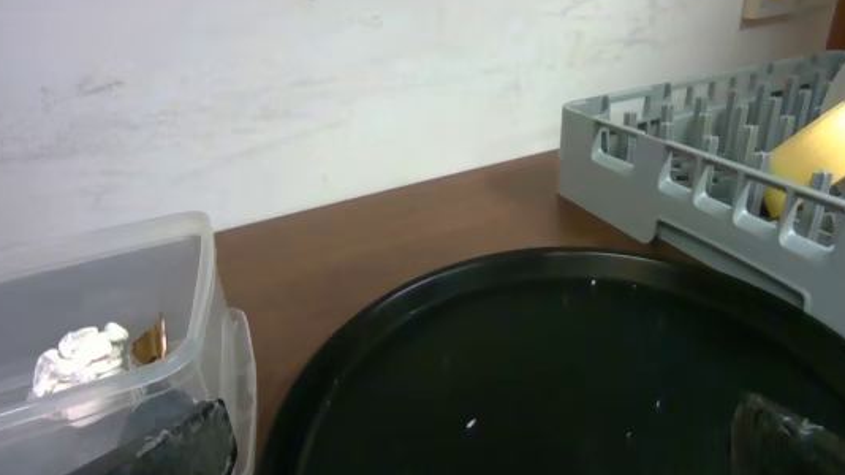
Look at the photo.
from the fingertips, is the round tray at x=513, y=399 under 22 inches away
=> Yep.
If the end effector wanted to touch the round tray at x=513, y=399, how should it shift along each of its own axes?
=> Right by 0.7 inches, down by 6.3 inches, forward by 7.1 inches.
